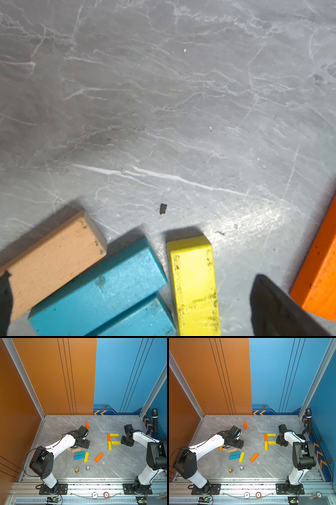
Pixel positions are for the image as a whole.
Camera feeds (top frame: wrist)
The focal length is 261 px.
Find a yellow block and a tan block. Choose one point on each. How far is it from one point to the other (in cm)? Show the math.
Yellow block: pixel (196, 304), depth: about 17.6 cm
Tan block: pixel (50, 261), depth: about 16.5 cm
Gap across the image: about 10.0 cm
Depth gap = 17.6 - 16.5 = 1.1 cm
Straight-line distance = sqrt(gap across the image^2 + depth gap^2) = sqrt(10.0^2 + 1.1^2) = 10.1 cm
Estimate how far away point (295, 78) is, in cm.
18.2
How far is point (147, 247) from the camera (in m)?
0.17
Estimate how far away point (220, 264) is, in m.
0.19
